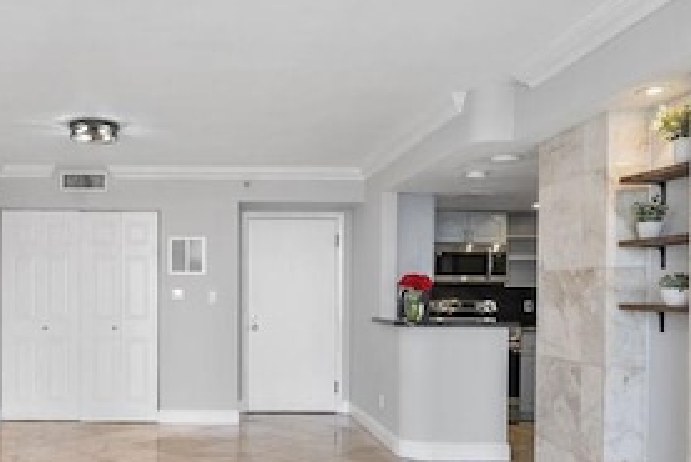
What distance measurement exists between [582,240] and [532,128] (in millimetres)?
677

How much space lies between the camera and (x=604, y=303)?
11.0 ft

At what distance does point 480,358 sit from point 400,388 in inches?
25.3

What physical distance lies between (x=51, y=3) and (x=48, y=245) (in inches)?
150

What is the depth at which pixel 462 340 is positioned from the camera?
5.07m

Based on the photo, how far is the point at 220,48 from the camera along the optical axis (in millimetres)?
3136

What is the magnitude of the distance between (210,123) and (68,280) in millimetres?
2524

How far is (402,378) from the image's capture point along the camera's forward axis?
5103 mm

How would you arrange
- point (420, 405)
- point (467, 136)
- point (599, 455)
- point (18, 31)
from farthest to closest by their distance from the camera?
1. point (420, 405)
2. point (467, 136)
3. point (599, 455)
4. point (18, 31)

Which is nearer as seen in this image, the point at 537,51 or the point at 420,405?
the point at 537,51

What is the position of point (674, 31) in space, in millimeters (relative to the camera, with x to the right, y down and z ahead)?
(1164, -710, 2764)

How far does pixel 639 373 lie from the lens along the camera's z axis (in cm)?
332

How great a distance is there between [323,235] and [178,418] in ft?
7.95

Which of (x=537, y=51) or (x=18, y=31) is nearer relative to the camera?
(x=18, y=31)

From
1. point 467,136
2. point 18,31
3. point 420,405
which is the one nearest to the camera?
point 18,31

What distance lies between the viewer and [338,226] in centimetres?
679

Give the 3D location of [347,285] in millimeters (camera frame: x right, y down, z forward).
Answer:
(-35, 604, 6691)

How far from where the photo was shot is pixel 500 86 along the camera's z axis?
3943 millimetres

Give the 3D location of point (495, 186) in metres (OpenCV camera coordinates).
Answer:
(1.20, -0.34, 5.89)

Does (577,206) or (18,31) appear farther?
(577,206)

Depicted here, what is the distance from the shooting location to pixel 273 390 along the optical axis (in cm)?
655

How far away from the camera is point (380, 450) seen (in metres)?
5.19

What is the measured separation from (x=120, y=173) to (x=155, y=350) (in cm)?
177
